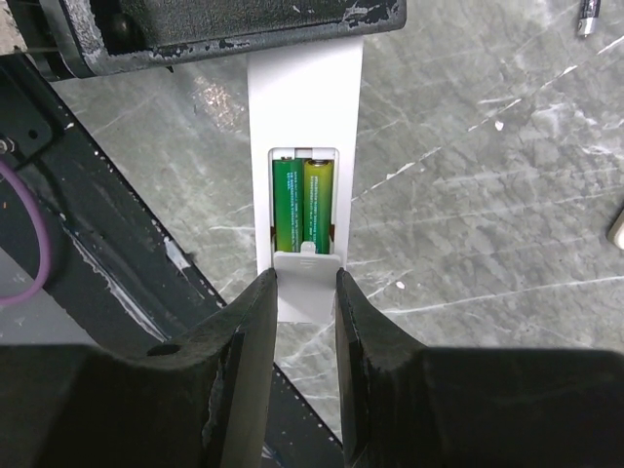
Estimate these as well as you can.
Q: Work out which of the small white battery cover at (307, 287) and the remote control at (305, 97) is closer to the camera.
[A] the small white battery cover [B] the remote control
A: B
Q: Can you tell if the spot at (224, 421) is more than 10 centimeters away from the camera?
[A] Yes [B] No
A: B
Q: What depth would a depth sensor at the camera report for the spot at (387, 234)?
[A] 30 centimeters [B] 20 centimeters
A: A
Q: How much is the distance from the spot at (358, 156) to the small white battery cover at (307, 287)?
[A] 25 centimeters [B] 15 centimeters [C] 41 centimeters
A: B
